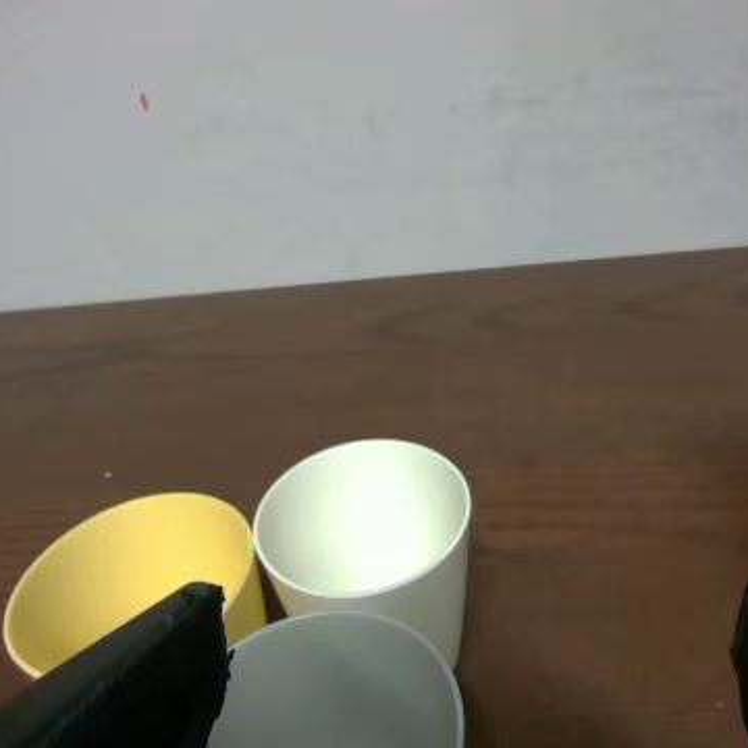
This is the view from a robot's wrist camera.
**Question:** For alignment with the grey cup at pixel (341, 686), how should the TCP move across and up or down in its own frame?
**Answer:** The in-plane displacement from the gripper axis to the grey cup at pixel (341, 686) amounts to 4.0 cm left and 11.2 cm down.

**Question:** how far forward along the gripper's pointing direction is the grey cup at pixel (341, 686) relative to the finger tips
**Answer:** That'd be 7.8 cm.

